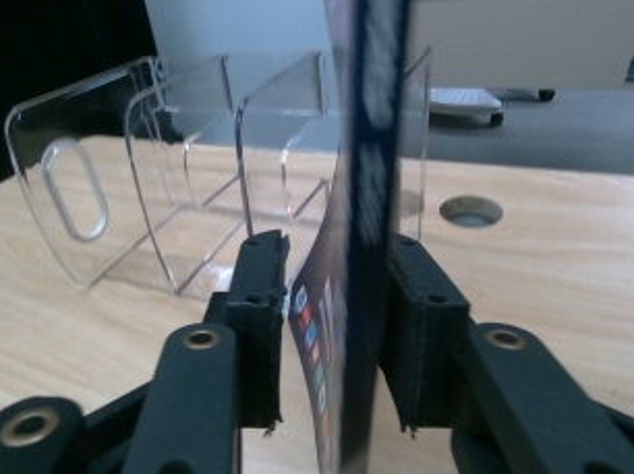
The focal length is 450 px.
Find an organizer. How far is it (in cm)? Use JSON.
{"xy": [197, 112], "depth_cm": 36.9}
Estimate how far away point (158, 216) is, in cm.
43.2
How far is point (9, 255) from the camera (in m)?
0.416
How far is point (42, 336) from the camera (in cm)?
32.1
